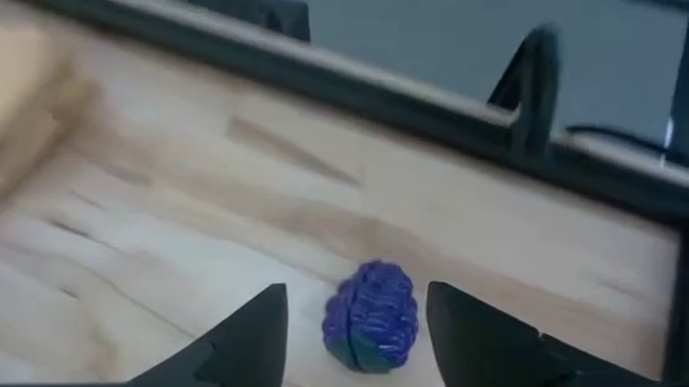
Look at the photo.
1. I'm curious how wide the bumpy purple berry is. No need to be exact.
0.05 m.
